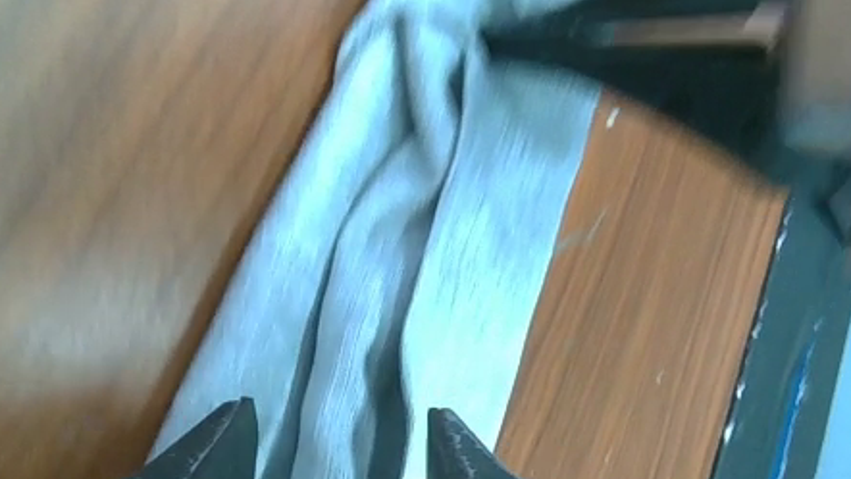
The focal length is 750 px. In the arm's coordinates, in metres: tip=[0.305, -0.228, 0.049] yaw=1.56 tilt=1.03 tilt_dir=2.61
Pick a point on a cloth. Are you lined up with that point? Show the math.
Cloth: pixel (378, 306)
Going straight down, the gripper lands at: (235, 399)
Gap right in the picture: about 0.031 m
Gap up in the picture: about 0.022 m
Picture right, in the arm's axes = (cos(yaw), sin(yaw)) = (cos(1.56), sin(1.56)) = (0.011, 1.000)
Picture up, in the arm's axes = (-sin(yaw), cos(yaw)) = (-1.000, 0.011)
Move = gap right * picture right + gap up * picture up = 0.031 * (0.011, 1.000) + 0.022 * (-1.000, 0.011) = (-0.022, 0.031) m
Target = tip + move = (0.305, -0.228) + (-0.022, 0.031) = (0.283, -0.197) m
Length of the move = sqrt((-0.022)^2 + 0.031^2) = 0.038 m
Lined up (within 0.02 m)? 0.038 >= 0.02, so no
